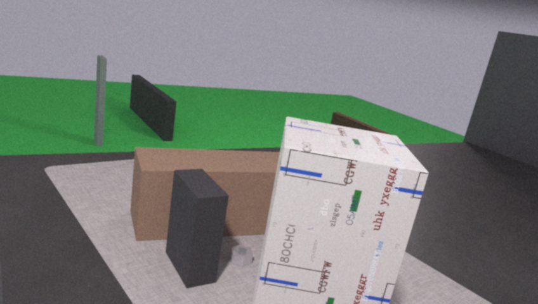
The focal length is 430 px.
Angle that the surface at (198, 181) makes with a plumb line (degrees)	90
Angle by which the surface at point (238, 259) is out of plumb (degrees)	1
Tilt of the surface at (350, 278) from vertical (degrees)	0
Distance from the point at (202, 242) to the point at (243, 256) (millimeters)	63
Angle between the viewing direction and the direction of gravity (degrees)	72
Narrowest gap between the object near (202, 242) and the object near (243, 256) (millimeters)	25
